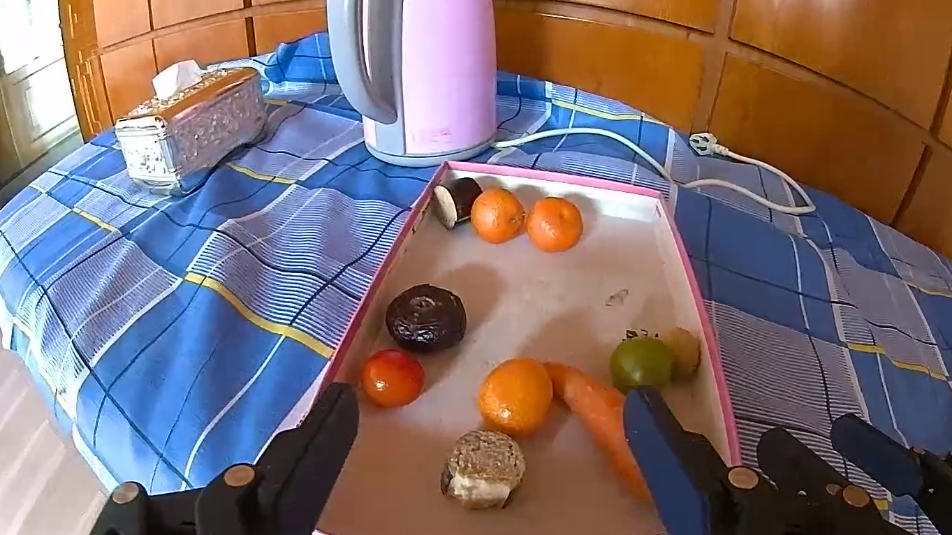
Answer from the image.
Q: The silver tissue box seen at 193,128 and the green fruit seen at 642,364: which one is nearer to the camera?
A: The green fruit, by the look of it.
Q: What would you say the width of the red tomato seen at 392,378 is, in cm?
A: About 3.3 centimetres.
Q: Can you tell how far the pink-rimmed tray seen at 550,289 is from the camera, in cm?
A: I'd estimate 27.9 centimetres.
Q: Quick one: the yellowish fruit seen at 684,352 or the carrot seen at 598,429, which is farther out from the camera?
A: The yellowish fruit is farther.
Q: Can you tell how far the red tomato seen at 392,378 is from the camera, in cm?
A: 19.2 centimetres from the camera.
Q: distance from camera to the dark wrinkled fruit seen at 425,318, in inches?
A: 8.7 inches or so.
